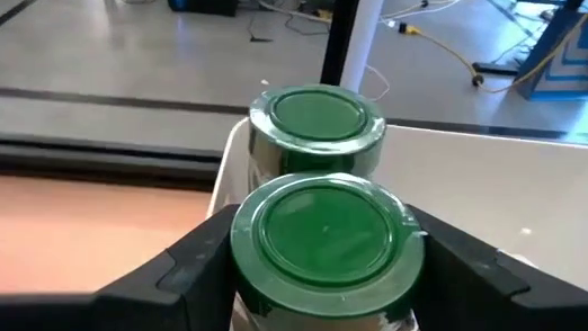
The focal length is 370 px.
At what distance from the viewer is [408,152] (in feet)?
0.597

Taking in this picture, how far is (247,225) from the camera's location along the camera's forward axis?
0.085 meters

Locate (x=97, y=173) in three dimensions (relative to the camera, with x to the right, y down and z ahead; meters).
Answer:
(-0.128, 0.005, 0.233)

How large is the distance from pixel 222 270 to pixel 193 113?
5.589 ft

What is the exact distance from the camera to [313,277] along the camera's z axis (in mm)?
76

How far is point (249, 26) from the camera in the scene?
2.451 metres

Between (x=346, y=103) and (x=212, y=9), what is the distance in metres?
2.711

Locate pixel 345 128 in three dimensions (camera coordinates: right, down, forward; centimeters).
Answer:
(1.6, -1.1, 11.3)

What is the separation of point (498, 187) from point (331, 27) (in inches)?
49.43

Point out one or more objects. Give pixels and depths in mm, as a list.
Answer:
- green-lidded jar [319,230]: 85 mm
- white tray [535,203]: 198 mm

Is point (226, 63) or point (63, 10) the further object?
point (63, 10)

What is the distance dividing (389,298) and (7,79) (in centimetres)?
227.3

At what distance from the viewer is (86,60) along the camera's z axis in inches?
77.36

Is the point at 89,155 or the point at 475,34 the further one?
the point at 475,34

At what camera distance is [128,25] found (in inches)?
91.65

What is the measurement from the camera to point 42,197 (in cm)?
21.9

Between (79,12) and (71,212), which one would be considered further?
(79,12)

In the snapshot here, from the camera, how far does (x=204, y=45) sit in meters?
2.196
